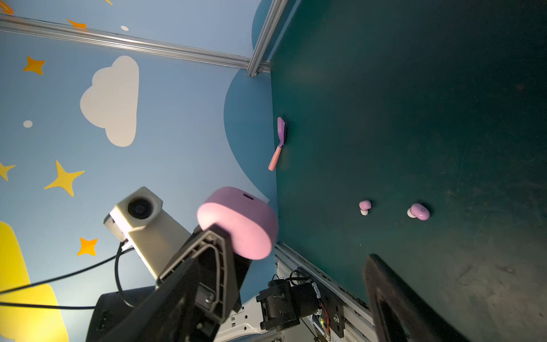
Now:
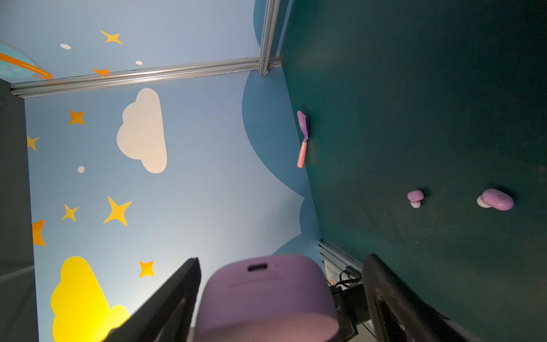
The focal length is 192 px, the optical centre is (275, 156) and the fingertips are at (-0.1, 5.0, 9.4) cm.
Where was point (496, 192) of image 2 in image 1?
[419, 206]
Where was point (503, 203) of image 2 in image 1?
[423, 214]
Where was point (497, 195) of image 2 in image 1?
[420, 209]
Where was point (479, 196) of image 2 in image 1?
[409, 208]
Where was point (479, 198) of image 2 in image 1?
[409, 210]
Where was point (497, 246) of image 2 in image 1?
[415, 248]
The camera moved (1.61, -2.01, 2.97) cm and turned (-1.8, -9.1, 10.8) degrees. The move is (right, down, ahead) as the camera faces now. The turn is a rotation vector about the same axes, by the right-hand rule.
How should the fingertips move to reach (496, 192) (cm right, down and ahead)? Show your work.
Match in image 1: (419, 206)
Lens distortion: small, but non-square pixels can throw off triangulation
Depth ≈ 19.0 cm
Right of the camera = (x - centre x) * depth / focal length = (496 - 275) * 19.0 / 192 = 21.9 cm
Down from the camera = (y - centre y) * depth / focal length = (192 - 156) * 19.0 / 192 = 3.6 cm
From the fingertips = (right, down, depth) - fingertips = (21.9, 3.6, 19.0) - (-0.1, 5.0, 9.4) = (22.0, -1.4, 9.6) cm
Between the fingers? no
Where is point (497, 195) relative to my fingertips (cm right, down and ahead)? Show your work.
Match in image 1: (420, 209)
Lens distortion: small, but non-square pixels can throw off triangulation
Depth ≈ 18.9 cm
Right of the camera = (x - centre x) * depth / focal length = (497 - 275) * 18.9 / 192 = 21.9 cm
Down from the camera = (y - centre y) * depth / focal length = (195 - 156) * 18.9 / 192 = 3.8 cm
From the fingertips = (right, down, depth) - fingertips = (21.9, 3.8, 18.9) - (-0.1, 5.0, 9.4) = (22.0, -1.2, 9.5) cm
Between the fingers? no
